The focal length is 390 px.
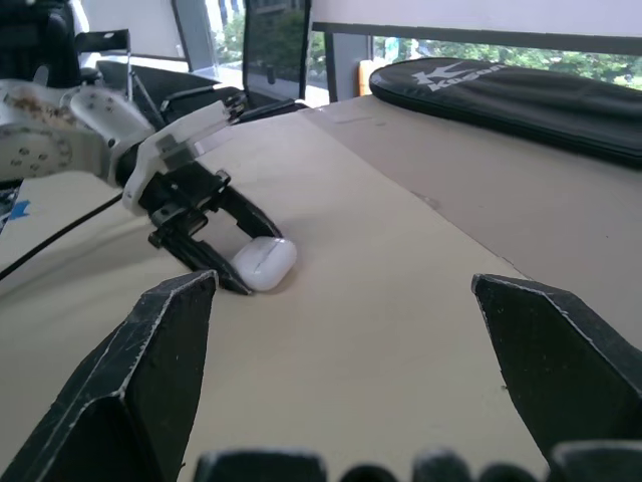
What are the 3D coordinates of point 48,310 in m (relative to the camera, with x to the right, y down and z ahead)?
(-0.200, 0.048, 0.275)

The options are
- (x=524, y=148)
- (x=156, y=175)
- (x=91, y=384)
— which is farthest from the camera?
(x=524, y=148)

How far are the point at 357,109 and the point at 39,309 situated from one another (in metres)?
0.487

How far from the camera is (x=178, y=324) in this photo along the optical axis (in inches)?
2.98

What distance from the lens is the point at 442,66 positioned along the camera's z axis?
0.654 metres

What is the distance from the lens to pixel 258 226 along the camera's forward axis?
30.1 centimetres

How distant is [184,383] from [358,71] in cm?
147.8

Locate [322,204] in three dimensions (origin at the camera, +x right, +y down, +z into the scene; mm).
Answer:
(-4, -38, 370)

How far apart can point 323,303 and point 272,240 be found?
6.5 cm

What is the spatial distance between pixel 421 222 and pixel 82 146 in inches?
10.68

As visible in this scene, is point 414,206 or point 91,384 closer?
point 91,384

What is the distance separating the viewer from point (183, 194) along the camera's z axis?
0.901 feet

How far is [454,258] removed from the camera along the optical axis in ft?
0.961

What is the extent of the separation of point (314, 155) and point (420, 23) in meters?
0.745

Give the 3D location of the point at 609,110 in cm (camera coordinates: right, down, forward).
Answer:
(31.4, -14.8, 42.7)

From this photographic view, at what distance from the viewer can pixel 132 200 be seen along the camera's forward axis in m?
0.269

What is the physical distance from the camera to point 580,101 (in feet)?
1.492

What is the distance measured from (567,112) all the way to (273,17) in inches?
41.79

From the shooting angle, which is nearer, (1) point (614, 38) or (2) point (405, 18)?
(1) point (614, 38)

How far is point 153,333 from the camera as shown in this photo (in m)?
0.066

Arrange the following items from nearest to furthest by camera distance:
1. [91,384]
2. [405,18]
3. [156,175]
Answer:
[91,384] < [156,175] < [405,18]

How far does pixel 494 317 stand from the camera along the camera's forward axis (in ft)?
0.306
